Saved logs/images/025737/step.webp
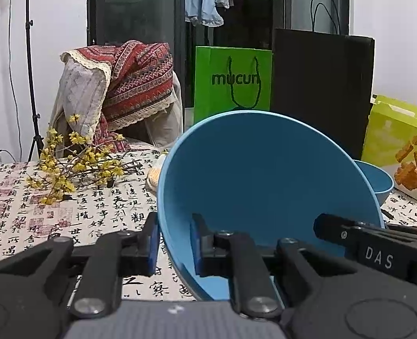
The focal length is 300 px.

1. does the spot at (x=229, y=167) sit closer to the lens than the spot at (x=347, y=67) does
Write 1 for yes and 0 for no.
1
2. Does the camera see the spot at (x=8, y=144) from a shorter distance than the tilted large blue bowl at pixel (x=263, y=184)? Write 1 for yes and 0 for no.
0
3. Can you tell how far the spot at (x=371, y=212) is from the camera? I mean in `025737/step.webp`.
The distance from the camera to the spot at (x=371, y=212) is 18.6cm.
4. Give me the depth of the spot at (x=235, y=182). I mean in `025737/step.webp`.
The image puts the spot at (x=235, y=182) at a depth of 22.2cm.
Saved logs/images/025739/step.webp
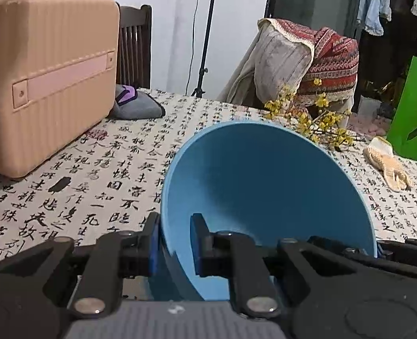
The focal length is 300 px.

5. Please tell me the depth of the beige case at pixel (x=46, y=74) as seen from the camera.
From where the picture was taken, the beige case at pixel (x=46, y=74) is about 32.0cm away.
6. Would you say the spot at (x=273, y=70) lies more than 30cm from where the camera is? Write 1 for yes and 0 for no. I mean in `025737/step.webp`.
1
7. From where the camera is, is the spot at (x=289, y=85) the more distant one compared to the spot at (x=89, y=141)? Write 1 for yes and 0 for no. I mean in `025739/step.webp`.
1
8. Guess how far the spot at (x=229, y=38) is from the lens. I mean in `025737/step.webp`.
The spot at (x=229, y=38) sits 297.7cm from the camera.
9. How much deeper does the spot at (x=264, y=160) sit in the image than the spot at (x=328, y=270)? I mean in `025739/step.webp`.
Measured from the camera, the spot at (x=264, y=160) sits behind the spot at (x=328, y=270) by 13.9cm.
